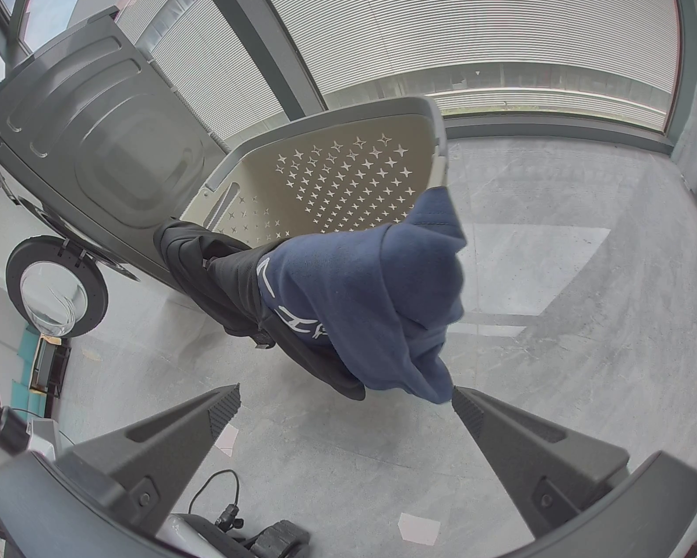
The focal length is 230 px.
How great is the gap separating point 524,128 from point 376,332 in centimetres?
89.9

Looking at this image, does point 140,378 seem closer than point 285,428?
No

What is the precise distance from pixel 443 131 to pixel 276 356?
0.56m

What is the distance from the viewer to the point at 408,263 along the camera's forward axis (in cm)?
12.2

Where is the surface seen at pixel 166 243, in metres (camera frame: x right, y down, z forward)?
(-0.255, -0.049, 0.261)

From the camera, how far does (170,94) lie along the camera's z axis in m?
0.35

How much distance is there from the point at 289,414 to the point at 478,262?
0.54 metres

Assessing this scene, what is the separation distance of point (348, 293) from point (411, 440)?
0.38 metres

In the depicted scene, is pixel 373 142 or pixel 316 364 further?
pixel 373 142

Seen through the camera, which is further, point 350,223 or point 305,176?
point 350,223

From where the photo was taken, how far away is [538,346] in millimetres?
348

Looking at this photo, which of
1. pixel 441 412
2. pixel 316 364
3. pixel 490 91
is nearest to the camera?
pixel 316 364

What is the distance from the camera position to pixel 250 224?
432 mm

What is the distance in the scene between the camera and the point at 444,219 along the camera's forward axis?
0.12 m

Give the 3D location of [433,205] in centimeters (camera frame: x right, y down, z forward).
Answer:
(5.0, -4.3, 12.6)

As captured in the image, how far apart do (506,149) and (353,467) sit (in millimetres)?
959

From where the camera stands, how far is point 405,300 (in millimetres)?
134

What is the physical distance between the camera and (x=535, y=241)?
43.6 cm

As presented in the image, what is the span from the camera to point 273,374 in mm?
519

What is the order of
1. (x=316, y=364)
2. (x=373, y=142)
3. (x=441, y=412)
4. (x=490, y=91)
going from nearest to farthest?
(x=316, y=364) → (x=373, y=142) → (x=441, y=412) → (x=490, y=91)

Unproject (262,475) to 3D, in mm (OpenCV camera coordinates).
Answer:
(-192, 451, 401)

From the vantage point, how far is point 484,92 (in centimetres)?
56.7

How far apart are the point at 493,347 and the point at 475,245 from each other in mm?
236
